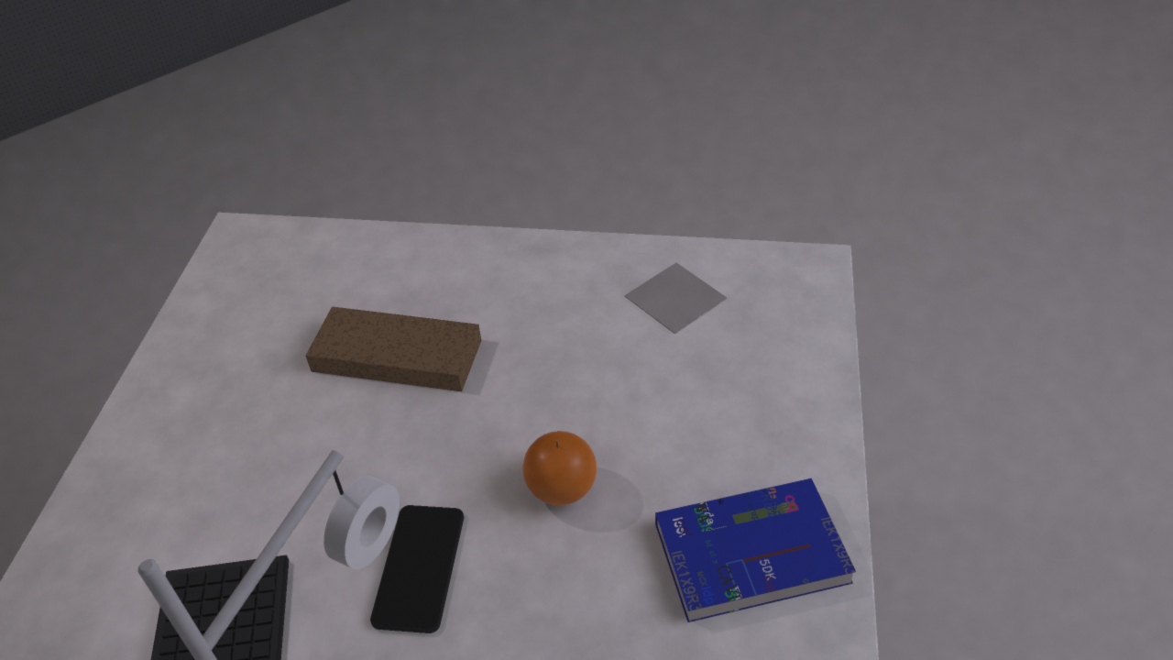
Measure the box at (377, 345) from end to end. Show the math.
Physical size ≈ 21.1 cm
Opposite edges: (314, 338), (474, 358)
Size in pixels = √((474 - 314)² + (358 - 338)²) = 161 px
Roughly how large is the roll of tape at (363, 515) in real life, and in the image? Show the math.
Physical size ≈ 6.4 cm
Opposite edges: (343, 563), (379, 480)
Size in pixels = √((379 - 343)² + (563 - 480)²) = 90 px
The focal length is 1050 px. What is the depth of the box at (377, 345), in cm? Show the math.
Depth = focal length · physical size / size in pixels = 1050 · 21.1 / 161 = 137.6 cm
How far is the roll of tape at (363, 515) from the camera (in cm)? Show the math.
Depth = focal length · physical size / size in pixels = 1050 · 6.4 / 90 = 74.7 cm
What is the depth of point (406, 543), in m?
1.152
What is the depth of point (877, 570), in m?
2.152
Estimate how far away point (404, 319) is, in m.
1.365
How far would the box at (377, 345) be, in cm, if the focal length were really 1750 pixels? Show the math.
Depth = focal length · physical size / size in pixels = 1750 · 21.1 / 161 = 229.3 cm
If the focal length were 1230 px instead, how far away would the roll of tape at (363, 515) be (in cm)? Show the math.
Depth = focal length · physical size / size in pixels = 1230 · 6.4 / 90 = 87.5 cm
